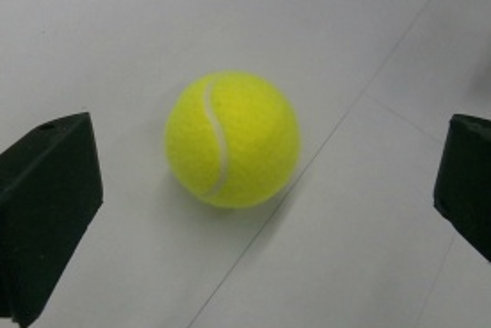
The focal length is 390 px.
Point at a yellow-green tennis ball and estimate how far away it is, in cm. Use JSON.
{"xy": [232, 127], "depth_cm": 16.2}
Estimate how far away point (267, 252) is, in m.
0.202
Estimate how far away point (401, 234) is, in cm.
22.0
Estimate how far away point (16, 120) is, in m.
0.216
